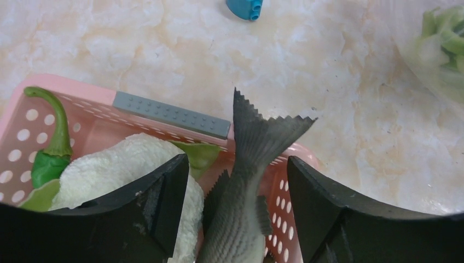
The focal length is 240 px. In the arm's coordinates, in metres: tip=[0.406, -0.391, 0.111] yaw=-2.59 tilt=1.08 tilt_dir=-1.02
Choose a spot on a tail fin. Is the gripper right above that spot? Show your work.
Tail fin: pixel (265, 136)
Where the gripper would land: (235, 162)
Offset right in the picture ~ 0.016 m
Offset up in the picture ~ 0.013 m
Picture right, in the arm's axes = (cos(yaw), sin(yaw)) = (cos(-2.59), sin(-2.59)) = (-0.852, -0.524)
Picture up, in the arm's axes = (-sin(yaw), cos(yaw)) = (0.524, -0.852)
Move = offset right * picture right + offset up * picture up = 0.016 * (-0.852, -0.524) + 0.013 * (0.524, -0.852) = (-0.007, -0.019) m
Goal = tip + move = (0.406, -0.391) + (-0.007, -0.019) = (0.399, -0.410) m
Distance to move = sqrt((-0.007)**2 + (-0.019)**2) = 0.02025 m
Lined up (within 0.02 m)? 0.02025 >= 0.02, so no
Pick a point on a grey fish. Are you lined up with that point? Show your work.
Grey fish: pixel (237, 227)
Where the gripper would land: (235, 162)
Offset right in the picture ~ 0.001 m
Offset up in the picture ~ -0.040 m
Picture right, in the arm's axes = (cos(yaw), sin(yaw)) = (cos(-2.59), sin(-2.59)) = (-0.852, -0.524)
Picture up, in the arm's axes = (-sin(yaw), cos(yaw)) = (0.524, -0.852)
Move = offset right * picture right + offset up * picture up = 0.001 * (-0.852, -0.524) + (-0.040) * (0.524, -0.852) = (-0.022, 0.034) m
Goal = tip + move = (0.406, -0.391) + (-0.022, 0.034) = (0.384, -0.357) m
Distance to move = sqrt((-0.022)**2 + 0.034**2) = 0.040 m
Lined up (within 0.02 m)? 0.040 >= 0.02, so no
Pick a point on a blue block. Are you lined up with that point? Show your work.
Blue block: pixel (248, 13)
Where the gripper would land: (235, 162)
Offset right in the picture ~ 0.013 m
Offset up in the picture ~ 0.162 m
Picture right, in the arm's axes = (cos(yaw), sin(yaw)) = (cos(-2.59), sin(-2.59)) = (-0.852, -0.524)
Picture up, in the arm's axes = (-sin(yaw), cos(yaw)) = (0.524, -0.852)
Move = offset right * picture right + offset up * picture up = 0.013 * (-0.852, -0.524) + 0.162 * (0.524, -0.852) = (0.074, -0.145) m
Goal = tip + move = (0.406, -0.391) + (0.074, -0.145) = (0.480, -0.536) m
Distance to move = sqrt(0.074**2 + (-0.145)**2) = 0.163 m
Lined up (within 0.02 m)? 0.163 >= 0.02, so no
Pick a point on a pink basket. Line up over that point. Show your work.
Pink basket: pixel (102, 125)
Where the gripper would land: (235, 162)
Offset right in the picture ~ -0.134 m
Offset up in the picture ~ 0.041 m
Picture right, in the arm's axes = (cos(yaw), sin(yaw)) = (cos(-2.59), sin(-2.59)) = (-0.852, -0.524)
Picture up, in the arm's axes = (-sin(yaw), cos(yaw)) = (0.524, -0.852)
Move = offset right * picture right + offset up * picture up = -0.134 * (-0.852, -0.524) + 0.041 * (0.524, -0.852) = (0.136, 0.035) m
Goal = tip + move = (0.406, -0.391) + (0.136, 0.035) = (0.542, -0.356) m
Distance to move = sqrt(0.136**2 + 0.035**2) = 0.140 m
Lined up to begin with (within 0.02 m)? 0.140 >= 0.02, so no
